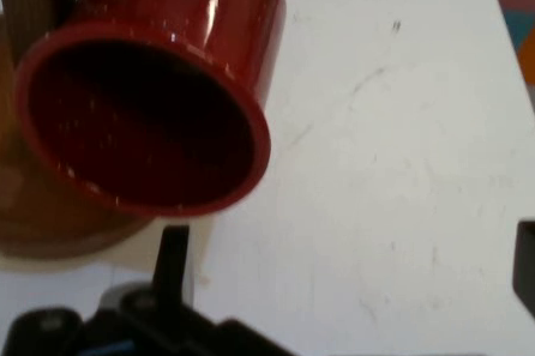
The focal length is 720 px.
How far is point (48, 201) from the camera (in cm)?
34.0
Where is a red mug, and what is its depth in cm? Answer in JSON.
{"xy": [142, 96], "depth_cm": 33.7}
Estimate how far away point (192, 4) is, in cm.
25.8
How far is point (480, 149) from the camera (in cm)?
39.3
